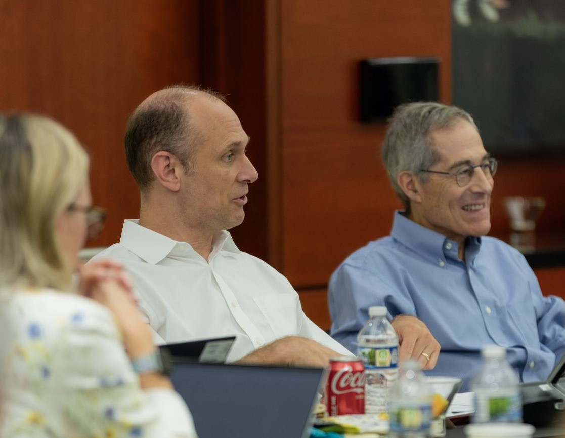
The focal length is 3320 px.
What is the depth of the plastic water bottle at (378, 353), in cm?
541.2
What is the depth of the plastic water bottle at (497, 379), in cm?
507.2
